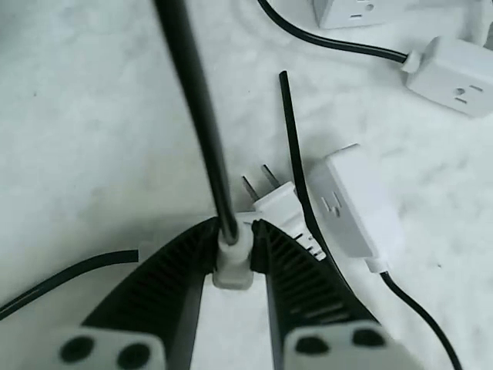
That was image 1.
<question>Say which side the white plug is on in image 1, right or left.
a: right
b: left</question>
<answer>a</answer>
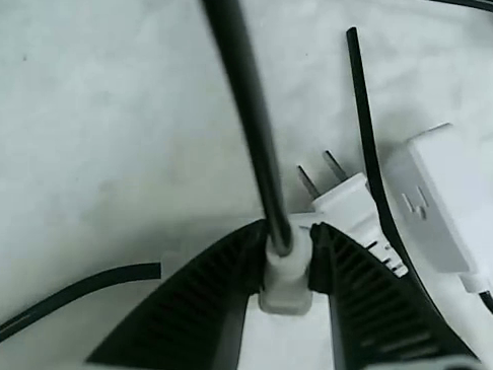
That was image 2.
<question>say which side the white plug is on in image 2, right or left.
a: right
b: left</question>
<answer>a</answer>
